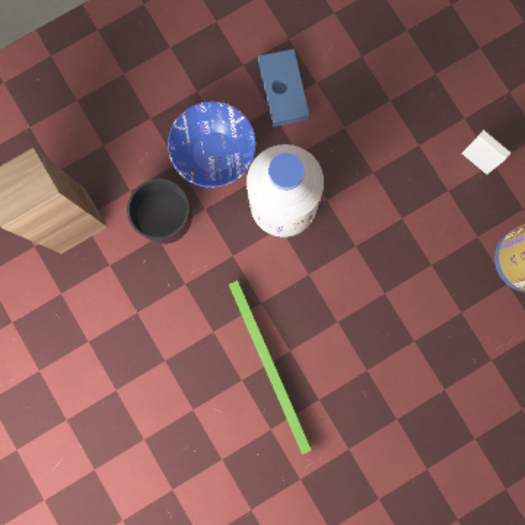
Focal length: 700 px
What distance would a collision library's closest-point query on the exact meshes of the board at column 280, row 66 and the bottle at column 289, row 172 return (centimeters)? 5
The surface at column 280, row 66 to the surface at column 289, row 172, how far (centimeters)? 19
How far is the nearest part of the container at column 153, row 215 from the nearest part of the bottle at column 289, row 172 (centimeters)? 6
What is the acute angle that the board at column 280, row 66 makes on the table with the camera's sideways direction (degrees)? 78
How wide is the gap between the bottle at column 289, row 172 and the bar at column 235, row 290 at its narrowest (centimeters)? 6
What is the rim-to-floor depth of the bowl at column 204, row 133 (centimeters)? 3
